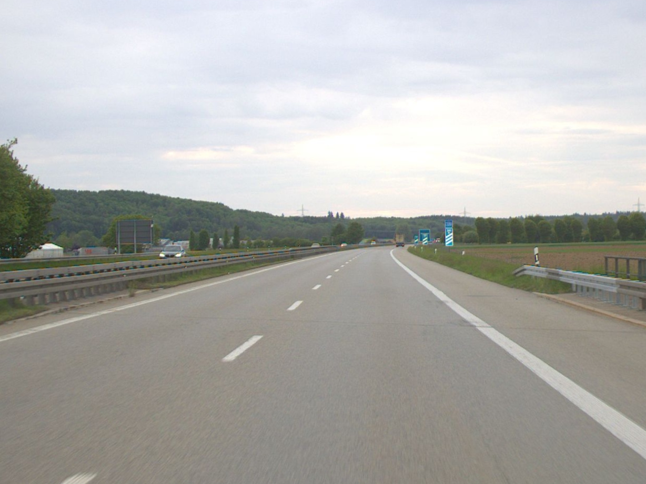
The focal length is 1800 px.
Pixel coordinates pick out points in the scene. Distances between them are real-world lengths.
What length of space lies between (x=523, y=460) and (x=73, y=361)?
37.5 ft

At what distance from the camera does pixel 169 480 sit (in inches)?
460

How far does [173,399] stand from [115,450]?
4.34 metres

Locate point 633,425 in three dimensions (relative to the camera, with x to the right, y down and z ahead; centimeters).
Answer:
(265, 156, 1530)

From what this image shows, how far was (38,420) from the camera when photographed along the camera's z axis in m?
15.5

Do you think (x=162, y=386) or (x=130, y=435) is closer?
(x=130, y=435)

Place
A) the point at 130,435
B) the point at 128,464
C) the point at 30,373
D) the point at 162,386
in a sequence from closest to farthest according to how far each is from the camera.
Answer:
the point at 128,464
the point at 130,435
the point at 162,386
the point at 30,373

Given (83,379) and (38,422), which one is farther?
(83,379)

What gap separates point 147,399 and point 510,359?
7737 mm

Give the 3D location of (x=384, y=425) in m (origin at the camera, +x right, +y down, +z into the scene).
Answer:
(0.52, 1.54, 15.22)

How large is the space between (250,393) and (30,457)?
19.2ft

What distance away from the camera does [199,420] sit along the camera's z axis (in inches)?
617

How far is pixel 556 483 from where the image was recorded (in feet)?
37.9

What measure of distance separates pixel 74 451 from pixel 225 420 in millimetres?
2614

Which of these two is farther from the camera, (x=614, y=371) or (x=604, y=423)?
(x=614, y=371)

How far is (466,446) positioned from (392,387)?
5692 mm

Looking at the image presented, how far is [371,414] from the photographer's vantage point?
16261 mm

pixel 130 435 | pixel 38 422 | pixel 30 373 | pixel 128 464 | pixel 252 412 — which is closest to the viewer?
pixel 128 464

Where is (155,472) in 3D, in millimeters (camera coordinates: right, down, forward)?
(-1114, 1530, 12070)

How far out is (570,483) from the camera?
11546mm

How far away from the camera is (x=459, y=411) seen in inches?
651

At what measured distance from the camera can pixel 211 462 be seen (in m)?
12.6

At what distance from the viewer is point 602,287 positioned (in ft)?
160
